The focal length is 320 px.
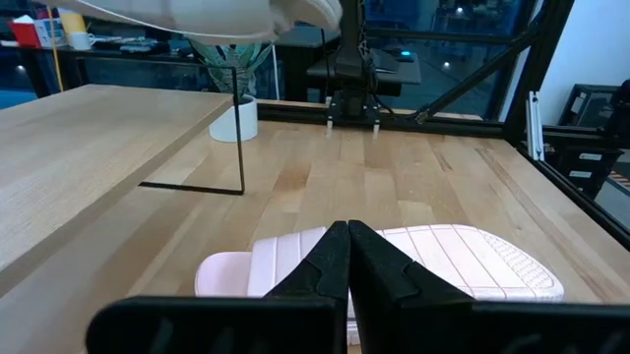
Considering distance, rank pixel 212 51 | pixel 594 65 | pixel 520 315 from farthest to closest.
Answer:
pixel 594 65, pixel 212 51, pixel 520 315

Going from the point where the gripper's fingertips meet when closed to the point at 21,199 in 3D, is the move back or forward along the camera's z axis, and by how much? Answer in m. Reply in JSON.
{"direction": "forward", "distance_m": 0.070}

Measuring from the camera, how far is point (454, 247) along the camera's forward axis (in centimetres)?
29.2

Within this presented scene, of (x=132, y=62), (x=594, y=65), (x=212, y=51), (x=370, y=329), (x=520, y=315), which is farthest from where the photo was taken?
(x=594, y=65)

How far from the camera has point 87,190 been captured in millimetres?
193

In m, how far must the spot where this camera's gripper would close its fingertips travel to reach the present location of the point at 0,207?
0.19

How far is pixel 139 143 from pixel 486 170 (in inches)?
22.07

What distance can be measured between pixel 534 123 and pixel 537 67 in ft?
0.38

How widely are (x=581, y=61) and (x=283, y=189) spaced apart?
3.28m

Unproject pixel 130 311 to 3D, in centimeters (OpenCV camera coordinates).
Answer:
(-2.0, 1.4, 3.4)

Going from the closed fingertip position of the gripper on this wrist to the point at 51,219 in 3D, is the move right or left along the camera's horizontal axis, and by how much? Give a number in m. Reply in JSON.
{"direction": "left", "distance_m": 0.150}

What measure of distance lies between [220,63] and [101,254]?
0.39m

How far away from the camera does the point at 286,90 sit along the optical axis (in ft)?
3.38

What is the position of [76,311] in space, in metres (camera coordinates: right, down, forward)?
(-0.216, 0.117, 0.282)

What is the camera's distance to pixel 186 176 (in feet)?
1.66

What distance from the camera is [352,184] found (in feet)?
1.68

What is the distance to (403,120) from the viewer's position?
74.5 cm

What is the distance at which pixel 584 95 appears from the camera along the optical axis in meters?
2.72

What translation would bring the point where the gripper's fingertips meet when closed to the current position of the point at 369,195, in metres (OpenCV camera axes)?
(0.069, 0.003, 0.377)

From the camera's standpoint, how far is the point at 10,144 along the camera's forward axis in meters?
0.24

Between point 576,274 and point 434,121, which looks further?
point 434,121

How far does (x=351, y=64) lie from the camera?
664 millimetres

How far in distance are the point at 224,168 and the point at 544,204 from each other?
0.51 meters

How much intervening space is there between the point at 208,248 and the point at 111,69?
1.97 meters

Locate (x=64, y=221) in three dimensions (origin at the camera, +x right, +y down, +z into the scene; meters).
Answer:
(-0.133, 0.022, 0.165)

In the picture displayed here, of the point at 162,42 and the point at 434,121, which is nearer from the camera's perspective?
the point at 434,121
